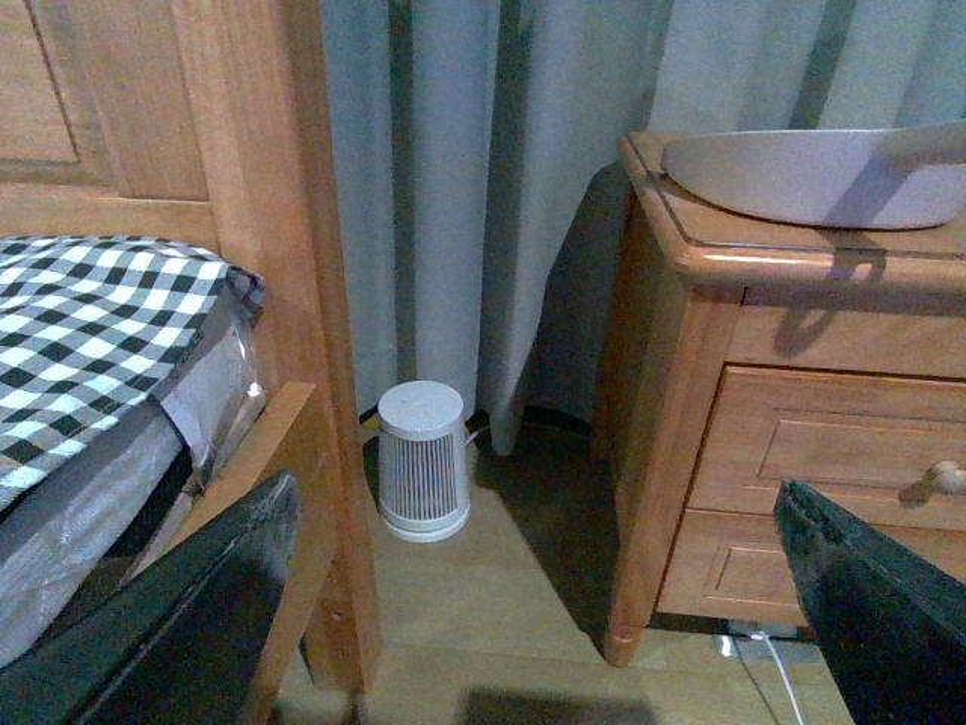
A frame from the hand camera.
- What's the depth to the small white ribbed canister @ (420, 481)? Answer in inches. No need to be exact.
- Approximately 32 in
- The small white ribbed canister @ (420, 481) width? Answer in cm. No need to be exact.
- Approximately 12 cm
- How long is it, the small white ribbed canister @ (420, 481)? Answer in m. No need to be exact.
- Approximately 0.22 m
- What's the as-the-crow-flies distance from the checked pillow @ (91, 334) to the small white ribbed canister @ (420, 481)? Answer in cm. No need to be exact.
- Approximately 56 cm
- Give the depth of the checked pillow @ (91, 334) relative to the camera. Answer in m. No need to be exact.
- Approximately 0.29 m
